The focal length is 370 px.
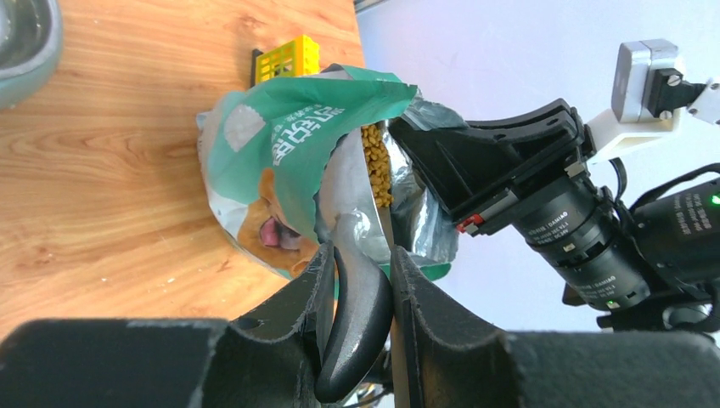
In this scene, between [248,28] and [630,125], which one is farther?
[248,28]

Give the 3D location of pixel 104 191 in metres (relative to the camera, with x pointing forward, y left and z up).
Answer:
(0.374, 0.270, 0.016)

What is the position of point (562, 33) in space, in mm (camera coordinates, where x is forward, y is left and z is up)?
(720, -389, 345)

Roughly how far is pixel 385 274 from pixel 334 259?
0.78 inches

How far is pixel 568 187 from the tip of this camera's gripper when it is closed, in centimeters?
14.5

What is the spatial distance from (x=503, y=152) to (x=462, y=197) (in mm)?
45

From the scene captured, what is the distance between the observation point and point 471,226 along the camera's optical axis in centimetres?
26.0

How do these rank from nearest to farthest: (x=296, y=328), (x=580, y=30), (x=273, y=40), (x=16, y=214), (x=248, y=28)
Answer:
(x=296, y=328)
(x=16, y=214)
(x=248, y=28)
(x=273, y=40)
(x=580, y=30)

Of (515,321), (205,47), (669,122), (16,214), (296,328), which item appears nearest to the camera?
(296,328)

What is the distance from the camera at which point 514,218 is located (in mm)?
245

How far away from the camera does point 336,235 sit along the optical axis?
0.503 ft

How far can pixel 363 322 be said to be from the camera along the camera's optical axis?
11.1cm

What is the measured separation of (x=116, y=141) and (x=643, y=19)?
2.813 ft

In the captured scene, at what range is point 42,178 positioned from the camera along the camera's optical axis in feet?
1.090

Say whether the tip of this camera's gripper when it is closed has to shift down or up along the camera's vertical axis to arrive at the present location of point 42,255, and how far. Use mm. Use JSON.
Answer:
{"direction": "down", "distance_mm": 26}

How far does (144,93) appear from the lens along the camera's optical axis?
420mm

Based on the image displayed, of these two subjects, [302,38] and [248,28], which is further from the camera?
[248,28]

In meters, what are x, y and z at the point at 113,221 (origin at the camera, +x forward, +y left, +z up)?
(0.378, 0.264, -0.015)

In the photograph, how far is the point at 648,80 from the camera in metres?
0.199

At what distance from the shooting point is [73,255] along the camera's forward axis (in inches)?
13.61

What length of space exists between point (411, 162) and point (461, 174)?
0.129 ft

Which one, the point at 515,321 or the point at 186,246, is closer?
the point at 186,246

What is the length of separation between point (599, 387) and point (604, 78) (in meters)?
0.844

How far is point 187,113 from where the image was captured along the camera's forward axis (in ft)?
1.524

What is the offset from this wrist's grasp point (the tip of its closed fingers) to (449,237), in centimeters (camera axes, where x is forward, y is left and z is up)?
(12.8, -6.4, -0.5)

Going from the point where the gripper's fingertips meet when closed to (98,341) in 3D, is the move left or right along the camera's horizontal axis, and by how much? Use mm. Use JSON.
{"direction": "left", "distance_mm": 23}

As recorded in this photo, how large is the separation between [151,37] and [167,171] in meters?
0.161
